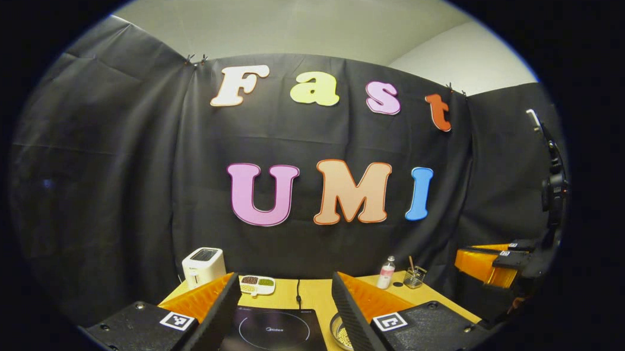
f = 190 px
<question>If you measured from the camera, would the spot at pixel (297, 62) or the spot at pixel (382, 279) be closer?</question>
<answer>The spot at pixel (382, 279).</answer>
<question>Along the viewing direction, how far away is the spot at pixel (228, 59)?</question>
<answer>762 millimetres.</answer>
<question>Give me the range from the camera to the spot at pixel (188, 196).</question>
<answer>693 millimetres.</answer>
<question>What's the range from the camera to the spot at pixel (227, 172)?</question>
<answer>725 millimetres.</answer>
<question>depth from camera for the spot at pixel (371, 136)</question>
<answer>800 millimetres.</answer>
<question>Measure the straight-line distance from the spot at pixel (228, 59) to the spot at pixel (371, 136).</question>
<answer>858 millimetres.</answer>
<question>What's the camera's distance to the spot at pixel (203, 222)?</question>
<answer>696 millimetres.</answer>
